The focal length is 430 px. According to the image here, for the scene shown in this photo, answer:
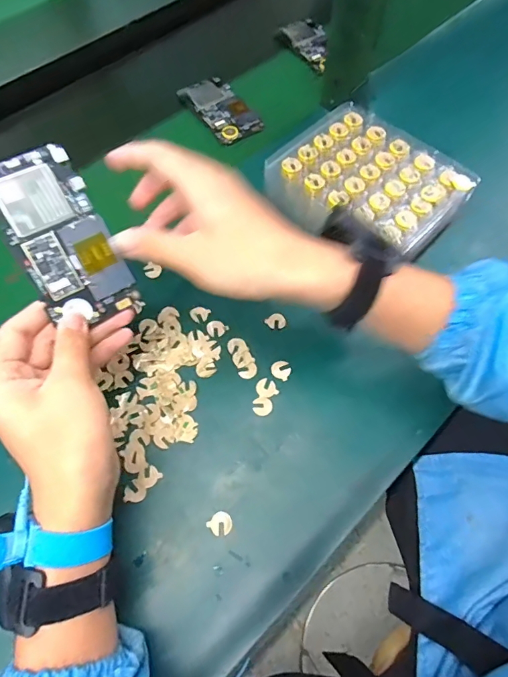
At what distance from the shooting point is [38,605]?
0.833 ft

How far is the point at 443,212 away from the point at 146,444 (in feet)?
1.195

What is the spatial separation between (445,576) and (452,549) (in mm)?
28

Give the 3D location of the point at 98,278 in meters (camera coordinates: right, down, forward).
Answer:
(-0.117, -0.045, 0.325)

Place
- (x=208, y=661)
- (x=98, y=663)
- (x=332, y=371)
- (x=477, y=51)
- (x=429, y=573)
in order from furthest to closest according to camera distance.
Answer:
(x=477, y=51) → (x=429, y=573) → (x=332, y=371) → (x=208, y=661) → (x=98, y=663)

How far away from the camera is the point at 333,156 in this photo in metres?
0.454

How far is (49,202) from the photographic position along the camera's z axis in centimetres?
30.8

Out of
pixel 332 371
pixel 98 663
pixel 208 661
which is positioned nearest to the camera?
pixel 98 663

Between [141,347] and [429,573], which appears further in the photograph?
[429,573]

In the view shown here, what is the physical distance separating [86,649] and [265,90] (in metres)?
0.779

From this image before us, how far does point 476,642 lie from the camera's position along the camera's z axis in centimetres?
39.9

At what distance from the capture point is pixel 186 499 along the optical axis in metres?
0.357

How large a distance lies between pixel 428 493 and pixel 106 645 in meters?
0.387

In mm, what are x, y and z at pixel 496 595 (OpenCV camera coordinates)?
(245, 260, 436)

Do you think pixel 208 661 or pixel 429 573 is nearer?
pixel 208 661

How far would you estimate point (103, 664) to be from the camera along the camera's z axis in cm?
26.0

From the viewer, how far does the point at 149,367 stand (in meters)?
0.404

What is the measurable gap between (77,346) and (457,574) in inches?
17.78

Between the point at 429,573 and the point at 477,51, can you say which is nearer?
the point at 429,573

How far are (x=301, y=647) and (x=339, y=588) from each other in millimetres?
141

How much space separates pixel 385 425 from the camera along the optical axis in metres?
0.380

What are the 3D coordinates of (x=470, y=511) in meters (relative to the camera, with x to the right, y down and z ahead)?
(0.245, 0.195, 0.488)

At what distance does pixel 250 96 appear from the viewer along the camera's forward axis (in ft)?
2.465
